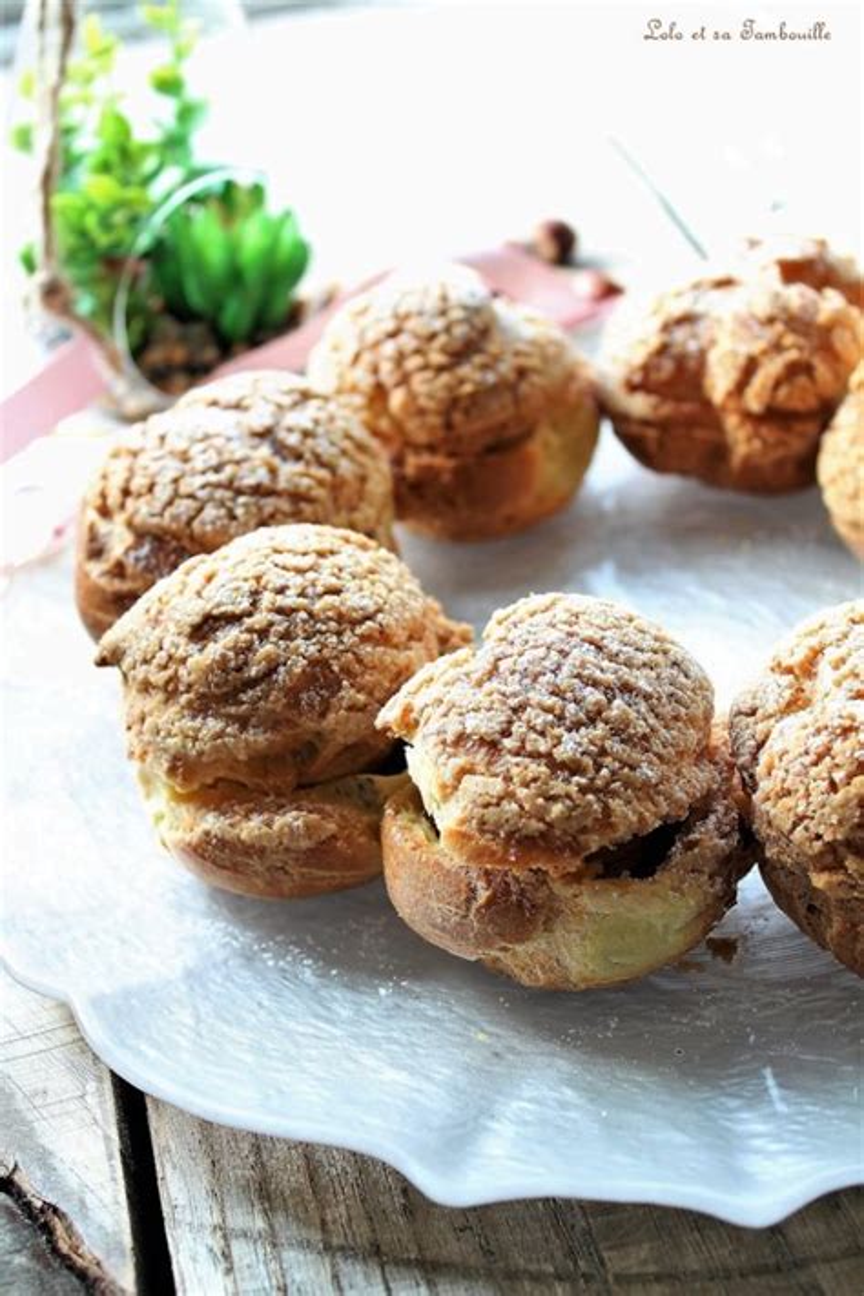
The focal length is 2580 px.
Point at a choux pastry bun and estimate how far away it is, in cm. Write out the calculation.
Pixel: (562, 799)
Opposite edges: (547, 595), (576, 988)
Size in pixels = sqrt((576 - 547)^2 + (988 - 595)^2) = 394 px
Real size ≈ 6.7 cm
Depth = focal length * real size / size in pixels = 2580 * 6.7 / 394 = 43.9 cm
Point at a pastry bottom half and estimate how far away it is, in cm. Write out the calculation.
Pixel: (569, 908)
Opposite edges: (390, 897), (733, 897)
Size in pixels = 733 - 390 = 343 px
Real size ≈ 5.8 cm
Depth = focal length * real size / size in pixels = 2580 * 5.8 / 343 = 43.6 cm
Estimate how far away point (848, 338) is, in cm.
54.7
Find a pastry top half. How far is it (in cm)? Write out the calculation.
Pixel: (272, 657)
Opposite edges: (126, 711), (432, 602)
Size in pixels = sqrt((432 - 126)^2 + (711 - 602)^2) = 325 px
Real size ≈ 5.9 cm
Depth = focal length * real size / size in pixels = 2580 * 5.9 / 325 = 46.8 cm
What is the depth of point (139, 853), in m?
0.50
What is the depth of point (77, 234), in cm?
65.3
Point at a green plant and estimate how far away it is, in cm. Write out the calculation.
Pixel: (230, 263)
Opposite edges: (177, 208), (285, 318)
Size in pixels = sqrt((285 - 177)^2 + (318 - 208)^2) = 154 px
Real size ≈ 3.9 cm
Depth = focal length * real size / size in pixels = 2580 * 3.9 / 154 = 65.3 cm
